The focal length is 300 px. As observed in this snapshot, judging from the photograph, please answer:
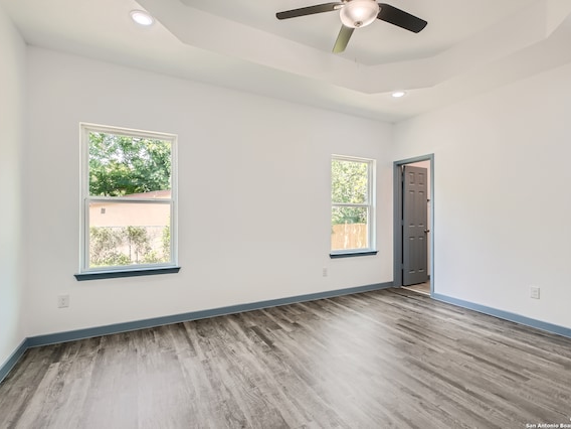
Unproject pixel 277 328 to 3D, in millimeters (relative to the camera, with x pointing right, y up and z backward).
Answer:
(-81, -1253, -3248)

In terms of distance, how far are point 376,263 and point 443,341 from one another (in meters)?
2.08

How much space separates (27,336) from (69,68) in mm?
2577

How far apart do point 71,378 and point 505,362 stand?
3499mm

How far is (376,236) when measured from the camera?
4915 millimetres

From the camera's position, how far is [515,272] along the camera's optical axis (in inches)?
135

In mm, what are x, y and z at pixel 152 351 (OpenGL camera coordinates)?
(-1204, -1242, -2697)

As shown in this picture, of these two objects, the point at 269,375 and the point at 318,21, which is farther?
the point at 318,21

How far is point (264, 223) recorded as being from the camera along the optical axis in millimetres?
3939

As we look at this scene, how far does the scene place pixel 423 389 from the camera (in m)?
2.09

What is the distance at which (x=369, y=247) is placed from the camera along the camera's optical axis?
4.96 meters

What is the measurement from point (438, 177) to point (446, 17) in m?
2.18

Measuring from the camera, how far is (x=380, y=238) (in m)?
4.96

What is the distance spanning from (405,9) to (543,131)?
6.68 feet

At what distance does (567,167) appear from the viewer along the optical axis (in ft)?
9.82

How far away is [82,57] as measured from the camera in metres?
2.98

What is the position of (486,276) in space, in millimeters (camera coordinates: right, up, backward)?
(2564, -790, -3733)

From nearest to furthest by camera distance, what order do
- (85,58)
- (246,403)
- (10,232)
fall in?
(246,403), (10,232), (85,58)

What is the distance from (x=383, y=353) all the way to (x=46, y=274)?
128 inches

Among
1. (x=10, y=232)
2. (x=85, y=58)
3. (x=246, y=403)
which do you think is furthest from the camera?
(x=85, y=58)

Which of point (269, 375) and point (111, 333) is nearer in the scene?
point (269, 375)

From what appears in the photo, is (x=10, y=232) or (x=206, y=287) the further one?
(x=206, y=287)

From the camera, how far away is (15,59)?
253cm
